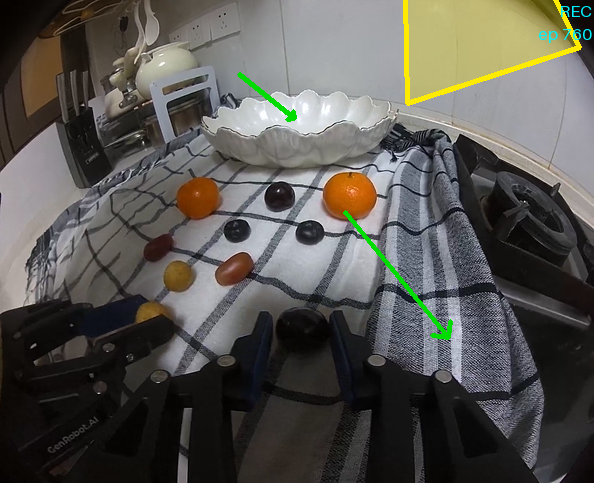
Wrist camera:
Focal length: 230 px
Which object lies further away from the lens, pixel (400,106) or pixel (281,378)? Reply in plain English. I think pixel (400,106).
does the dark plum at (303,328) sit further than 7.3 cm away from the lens yes
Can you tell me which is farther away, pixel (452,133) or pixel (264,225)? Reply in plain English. Pixel (452,133) is the more distant one.
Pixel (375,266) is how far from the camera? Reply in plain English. About 15.6 cm from the camera.
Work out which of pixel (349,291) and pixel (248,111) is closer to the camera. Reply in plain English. Pixel (349,291) is closer to the camera.
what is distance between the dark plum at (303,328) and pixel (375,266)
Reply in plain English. Just about 7.5 cm.
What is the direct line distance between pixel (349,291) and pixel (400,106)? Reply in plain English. Somewhere around 39.2 cm.
